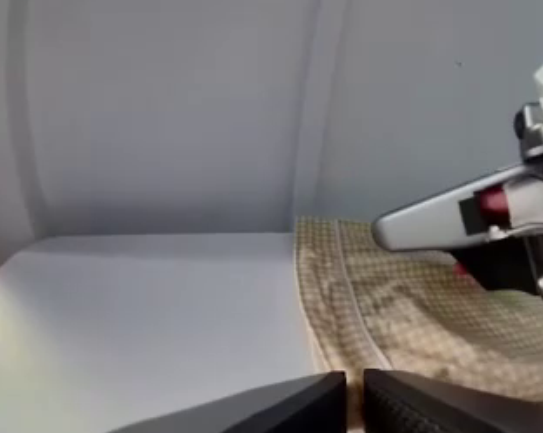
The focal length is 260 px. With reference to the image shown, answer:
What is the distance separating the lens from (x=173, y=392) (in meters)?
0.11

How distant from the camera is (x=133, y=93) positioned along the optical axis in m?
0.22

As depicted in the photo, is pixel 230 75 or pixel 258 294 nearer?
pixel 258 294

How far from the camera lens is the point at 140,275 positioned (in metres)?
0.20

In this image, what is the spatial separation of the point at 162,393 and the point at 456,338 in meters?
0.17

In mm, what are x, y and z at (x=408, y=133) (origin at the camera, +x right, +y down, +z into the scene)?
(155, -103, 277)

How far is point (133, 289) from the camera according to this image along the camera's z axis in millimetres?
182

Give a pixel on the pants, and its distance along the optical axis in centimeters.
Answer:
(376, 312), 15.0 centimeters

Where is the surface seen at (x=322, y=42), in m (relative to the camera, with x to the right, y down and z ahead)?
(0.040, -0.166, 0.227)

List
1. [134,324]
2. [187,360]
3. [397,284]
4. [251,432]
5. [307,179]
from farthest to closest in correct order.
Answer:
[307,179] → [397,284] → [134,324] → [187,360] → [251,432]

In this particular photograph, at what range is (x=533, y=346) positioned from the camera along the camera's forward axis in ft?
0.34

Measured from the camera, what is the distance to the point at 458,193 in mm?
115

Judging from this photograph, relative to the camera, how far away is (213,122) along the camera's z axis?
0.795 feet

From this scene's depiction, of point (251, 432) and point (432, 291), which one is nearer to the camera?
point (251, 432)

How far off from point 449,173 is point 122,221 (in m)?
0.40

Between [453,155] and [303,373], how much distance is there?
336 millimetres

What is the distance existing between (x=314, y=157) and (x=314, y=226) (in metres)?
0.08

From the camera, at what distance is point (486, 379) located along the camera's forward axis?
0.09 meters
